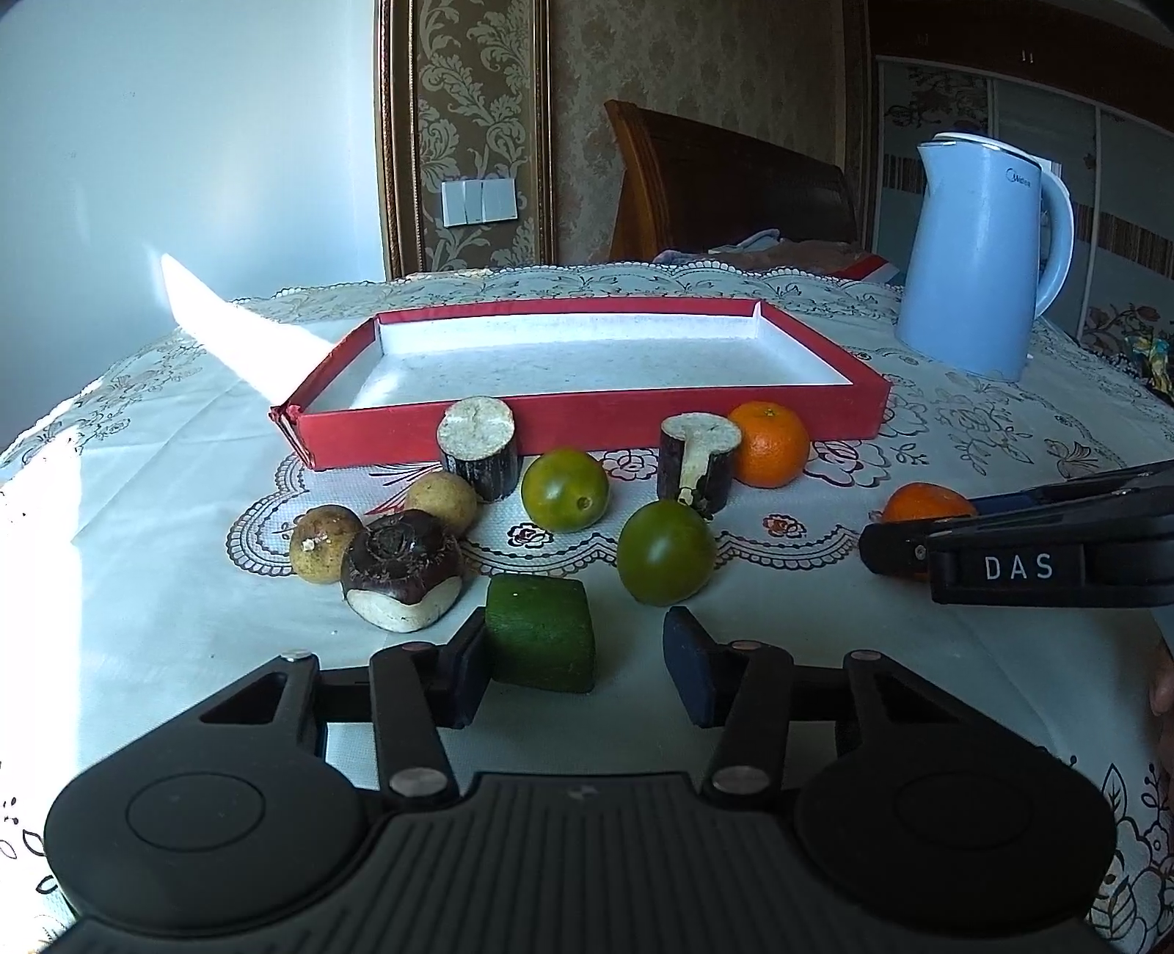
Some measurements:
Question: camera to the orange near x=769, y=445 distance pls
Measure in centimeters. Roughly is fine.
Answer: approx. 23 cm

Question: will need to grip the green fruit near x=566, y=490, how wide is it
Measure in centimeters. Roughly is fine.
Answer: approx. 3 cm

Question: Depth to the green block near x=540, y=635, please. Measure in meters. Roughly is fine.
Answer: approx. 0.13 m

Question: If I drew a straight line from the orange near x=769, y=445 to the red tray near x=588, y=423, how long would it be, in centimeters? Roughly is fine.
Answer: approx. 8 cm

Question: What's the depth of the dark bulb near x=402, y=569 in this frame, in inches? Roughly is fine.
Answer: approx. 6 in

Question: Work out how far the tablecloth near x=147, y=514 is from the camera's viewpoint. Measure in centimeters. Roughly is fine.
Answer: approx. 22 cm

